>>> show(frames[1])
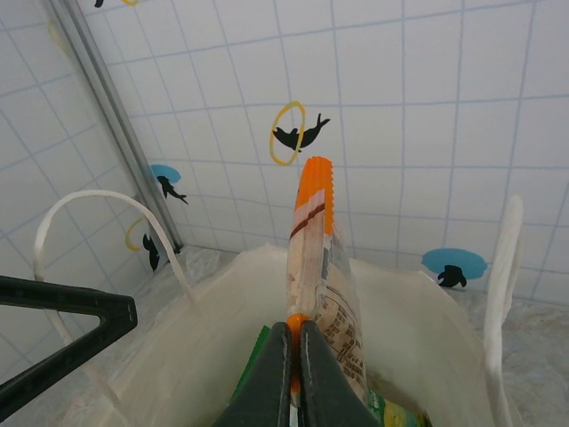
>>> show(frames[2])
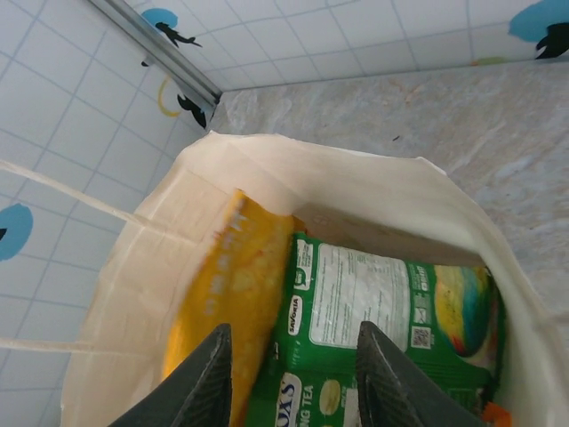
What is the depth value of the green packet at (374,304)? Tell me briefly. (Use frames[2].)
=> Somewhere near 20 centimeters.
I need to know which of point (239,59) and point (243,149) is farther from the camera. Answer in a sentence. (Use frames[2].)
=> Point (239,59) is farther.
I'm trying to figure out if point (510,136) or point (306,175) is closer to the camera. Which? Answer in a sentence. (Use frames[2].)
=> Point (306,175) is closest.
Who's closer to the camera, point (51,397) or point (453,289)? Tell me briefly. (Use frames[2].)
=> Going with point (453,289).
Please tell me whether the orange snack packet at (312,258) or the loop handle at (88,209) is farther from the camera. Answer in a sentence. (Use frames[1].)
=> The farther one is the loop handle.
